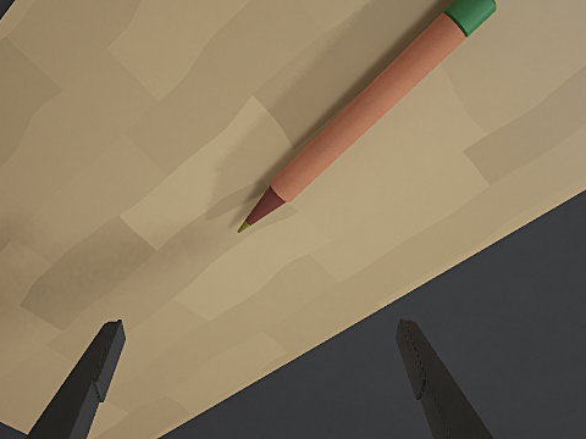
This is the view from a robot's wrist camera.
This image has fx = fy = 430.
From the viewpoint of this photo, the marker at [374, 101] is 0.164 m away.
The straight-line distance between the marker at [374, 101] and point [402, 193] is 0.052 m.
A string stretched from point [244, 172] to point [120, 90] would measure 0.060 m.
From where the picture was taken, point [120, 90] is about 0.169 m away.
